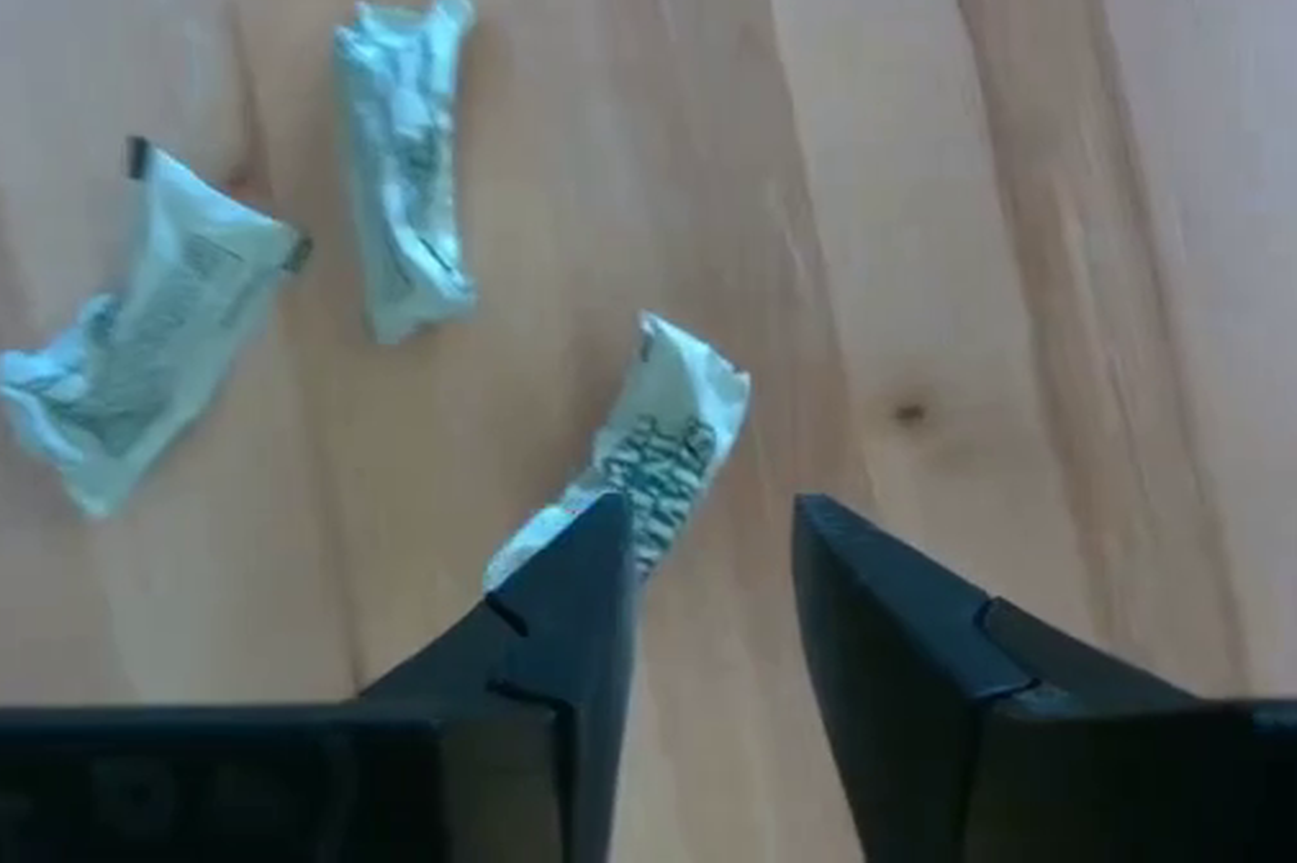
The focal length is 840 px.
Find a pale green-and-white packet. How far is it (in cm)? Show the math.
Position in the image: (106, 391)
Edge pixels: (52, 463), (222, 193)
Size in pixels = √((222 − 52)² + (463 − 193)²) = 319 px
Real size ≈ 5.0 cm
Distance = focal length × real size / size in pixels = 840 × 5.0 / 319 = 13.2 cm
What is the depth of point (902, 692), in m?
0.07
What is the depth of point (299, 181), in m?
0.13
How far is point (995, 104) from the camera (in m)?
0.13
